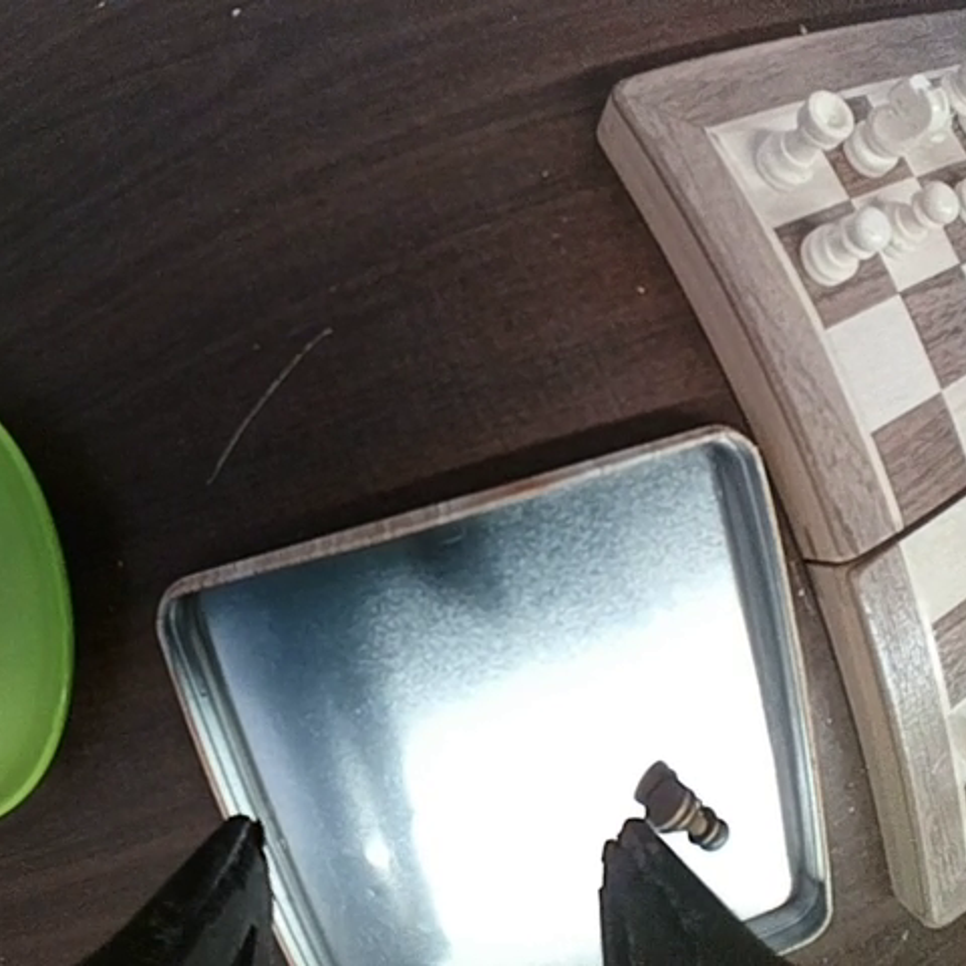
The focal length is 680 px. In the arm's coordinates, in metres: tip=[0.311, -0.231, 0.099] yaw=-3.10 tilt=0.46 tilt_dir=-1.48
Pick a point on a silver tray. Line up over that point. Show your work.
Silver tray: pixel (439, 693)
Going straight down, the gripper lands at: (444, 706)
Offset right in the picture ≈ -0.002 m
Offset up in the picture ≈ 0.004 m
Picture right, in the arm's axes = (cos(yaw), sin(yaw)) = (cos(-3.10), sin(-3.10)) = (-0.999, -0.042)
Picture up, in the arm's axes = (-sin(yaw), cos(yaw)) = (0.042, -0.999)
Move = offset right · picture right + offset up · picture up = -0.002 · (-0.999, -0.042) + 0.004 · (0.042, -0.999) = (0.002, -0.004) m
New position = tip + move = (0.311, -0.231) + (0.002, -0.004) = (0.313, -0.235) m
Distance to move = √(0.002² + (-0.004)²) = 0.004 m
Already lined up (within 0.02 m)? 0.004 < 0.02, so yes
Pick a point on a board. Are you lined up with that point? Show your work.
Board: pixel (890, 387)
Going straight down, the gripper lands at: (444, 706)
Offset right in the picture ≈ 0.122 m
Offset up in the picture ≈ 0.086 m
Picture right, in the arm's axes = (cos(yaw), sin(yaw)) = (cos(-3.10), sin(-3.10)) = (-0.999, -0.042)
Picture up, in the arm's axes = (-sin(yaw), cos(yaw)) = (0.042, -0.999)
Move = offset right · picture right + offset up · picture up = 0.122 · (-0.999, -0.042) + 0.086 · (0.042, -0.999) = (-0.118, -0.091) m
New position = tip + move = (0.311, -0.231) + (-0.118, -0.091) = (0.193, -0.322) m
Distance to move = √((-0.118)² + (-0.091)²) = 0.149 m
Lined up (within 0.02 m)? 0.149 ≥ 0.02, so no
